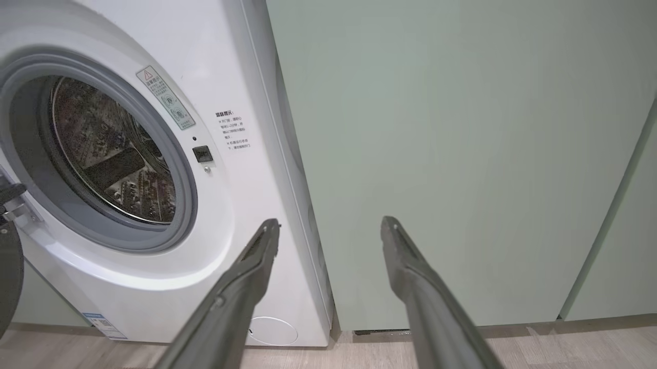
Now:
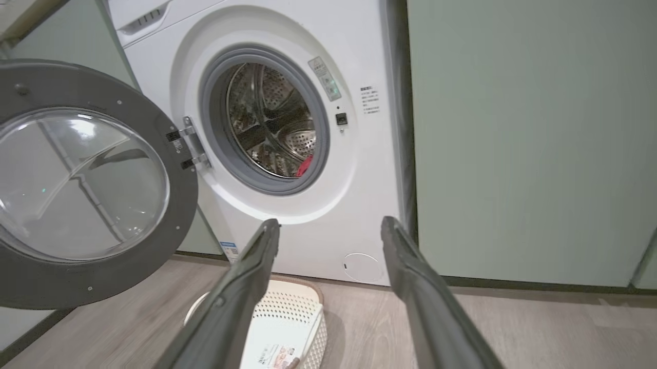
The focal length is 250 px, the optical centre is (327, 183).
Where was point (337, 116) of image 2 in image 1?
[196, 150]
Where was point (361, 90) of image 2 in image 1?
[218, 116]
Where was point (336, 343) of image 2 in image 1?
out of view
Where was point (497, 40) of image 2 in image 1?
[395, 47]
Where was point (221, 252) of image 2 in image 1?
[89, 324]
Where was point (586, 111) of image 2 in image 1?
[509, 141]
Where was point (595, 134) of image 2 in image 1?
[520, 167]
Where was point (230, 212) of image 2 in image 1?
[83, 279]
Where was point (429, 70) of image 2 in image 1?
[309, 89]
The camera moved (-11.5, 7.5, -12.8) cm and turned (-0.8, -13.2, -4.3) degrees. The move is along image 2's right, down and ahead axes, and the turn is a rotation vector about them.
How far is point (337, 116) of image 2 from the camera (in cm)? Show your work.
Match in image 1: (196, 150)
Lens distortion: small
Corrected for the turn = (196, 150) rotated by (0.8, 13.2, 4.3) degrees = (265, 142)
Shift in x = 265 - 337 = -72 px
Pixels from centre = 265 - 327 = -62 px
Depth = (focal length × move right - pixels from centre × move ahead) / shift = (250 × (-11.5) - (-62) × (-12.8)) / (-72) = (-2875 - 793.6) / (-72) = -3668.6 / (-72) = 51.0 cm
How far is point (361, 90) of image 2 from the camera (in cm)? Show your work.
Match in image 1: (218, 116)
Lens distortion: small
Corrected for the turn = (218, 116) rotated by (0.8, 13.2, 4.3) degrees = (286, 111)
Shift in x = 286 - 361 = -75 px
Pixels from centre = 286 - 327 = -41 px
Depth = (focal length × move right - pixels from centre × move ahead) / shift = (250 × (-11.5) - (-41) × (-12.8)) / (-75) = (-2875 - 524.8) / (-75) = -3399.8 / (-75) = 45.3 cm
